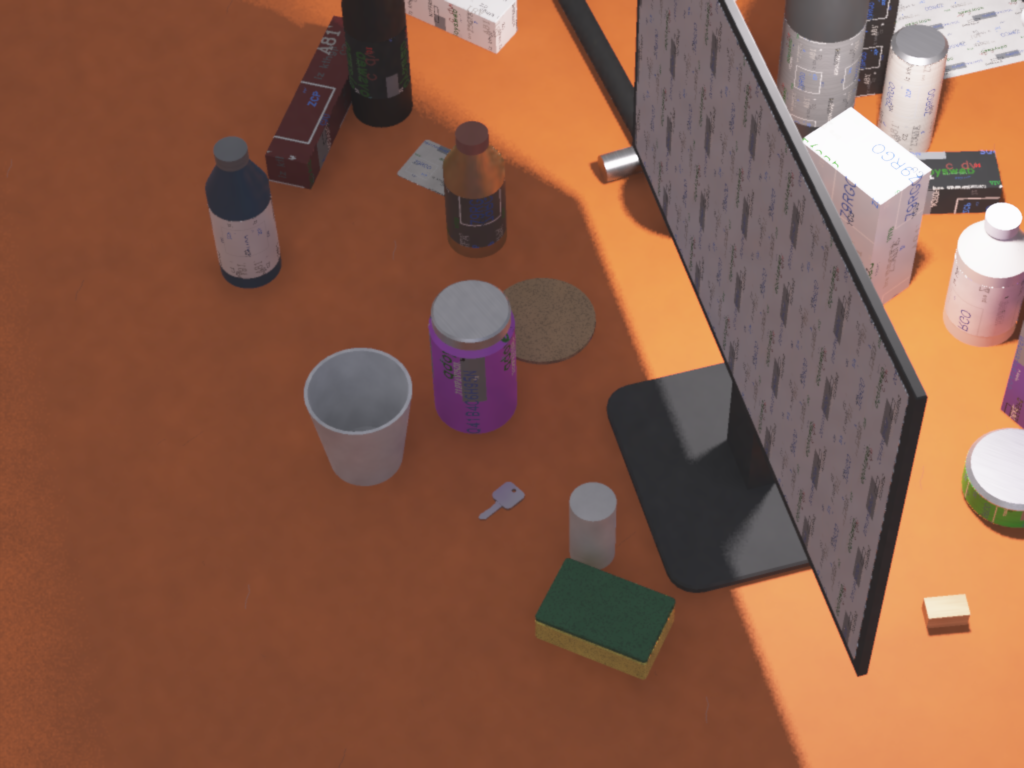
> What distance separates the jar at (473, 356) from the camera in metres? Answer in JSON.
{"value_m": 1.84}
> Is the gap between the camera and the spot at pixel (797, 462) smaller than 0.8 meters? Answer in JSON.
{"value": false}
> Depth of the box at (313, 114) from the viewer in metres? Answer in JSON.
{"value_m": 2.12}
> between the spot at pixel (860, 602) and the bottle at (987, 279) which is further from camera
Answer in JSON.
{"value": "bottle at (987, 279)"}
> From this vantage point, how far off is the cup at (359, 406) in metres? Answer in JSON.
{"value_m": 1.92}
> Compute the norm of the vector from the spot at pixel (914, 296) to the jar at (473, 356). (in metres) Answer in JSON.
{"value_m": 0.44}
